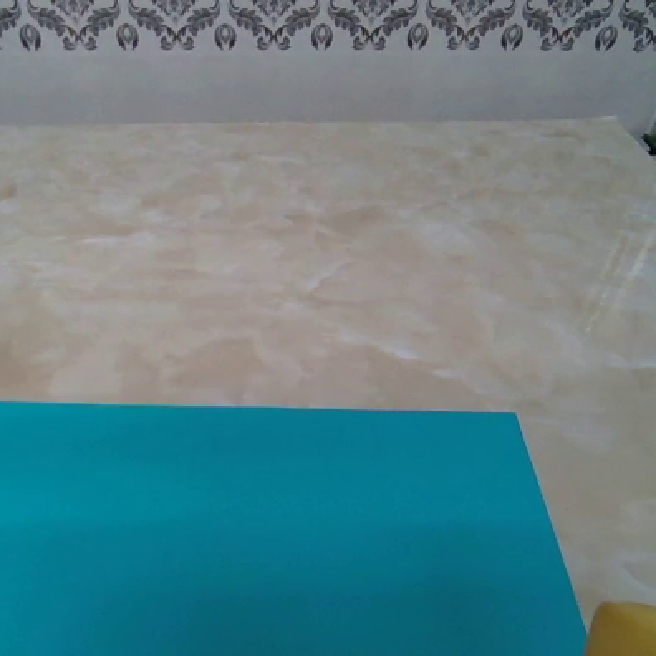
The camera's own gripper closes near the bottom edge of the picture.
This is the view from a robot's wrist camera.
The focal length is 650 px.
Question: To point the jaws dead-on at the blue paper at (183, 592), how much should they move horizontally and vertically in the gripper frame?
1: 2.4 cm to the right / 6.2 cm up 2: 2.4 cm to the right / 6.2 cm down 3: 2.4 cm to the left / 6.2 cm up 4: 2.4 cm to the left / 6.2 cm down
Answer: 4

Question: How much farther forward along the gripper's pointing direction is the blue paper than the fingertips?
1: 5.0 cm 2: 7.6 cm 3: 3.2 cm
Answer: 2

